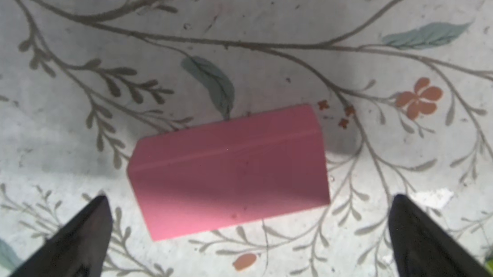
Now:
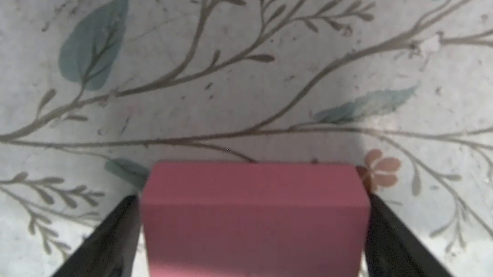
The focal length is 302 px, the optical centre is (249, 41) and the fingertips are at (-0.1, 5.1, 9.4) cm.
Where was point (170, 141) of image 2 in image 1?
[249, 45]
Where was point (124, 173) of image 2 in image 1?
[199, 72]
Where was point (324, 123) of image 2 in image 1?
[389, 47]
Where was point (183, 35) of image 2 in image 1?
out of view
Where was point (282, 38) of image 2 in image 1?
out of view
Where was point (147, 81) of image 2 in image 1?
out of view
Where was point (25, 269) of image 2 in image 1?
[71, 165]
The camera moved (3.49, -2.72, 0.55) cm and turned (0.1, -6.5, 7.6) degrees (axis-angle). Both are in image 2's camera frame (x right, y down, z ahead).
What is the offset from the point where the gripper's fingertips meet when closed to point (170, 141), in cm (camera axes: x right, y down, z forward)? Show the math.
Match in image 1: (249, 45)
Lens distortion: small
With the camera's turn undone = (249, 45) rotated by (-0.1, 6.5, -7.6) degrees = (284, 43)
Parallax in x = 284 - 170 = 114 px
Pixels from centre = 284 - 249 = 35 px
Depth = (focal length × move right - pixels from centre × move ahead) / parallax = (302 × 3.49 - 35 × 0.55) / 114 = (1053.98 - 19.25) / 114 = 1034.73 / 114 = 9.1 cm
Right of the camera ≈ -2.4 cm
Down from the camera ≈ 2.8 cm
Offset = (right, down, depth) - fingertips = (-2.4, 2.8, 9.1) - (-0.1, 5.1, 9.4) = (-2.3, -2.3, -0.3) cm
Between the fingers? no
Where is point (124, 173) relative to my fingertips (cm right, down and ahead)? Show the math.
Match in image 1: (199, 72)
Lens distortion: small
With the camera's turn undone = (199, 72) rotated by (-0.1, 6.5, -7.6) degrees = (238, 76)
Parallax in x = 238 - 124 = 114 px
Pixels from centre = 238 - 249 = -11 px
Depth = (focal length × move right - pixels from centre × move ahead) / parallax = (302 × 3.49 - (-11) × 0.55) / 114 = (1053.98 - (-6.05)) / 114 = 1060.03 / 114 = 9.3 cm
Right of the camera ≈ -3.8 cm
Down from the camera ≈ 3.8 cm
Offset = (right, down, depth) - fingertips = (-3.8, 3.8, 9.3) - (-0.1, 5.1, 9.4) = (-3.7, -1.3, -0.1) cm
Between the fingers? maybe
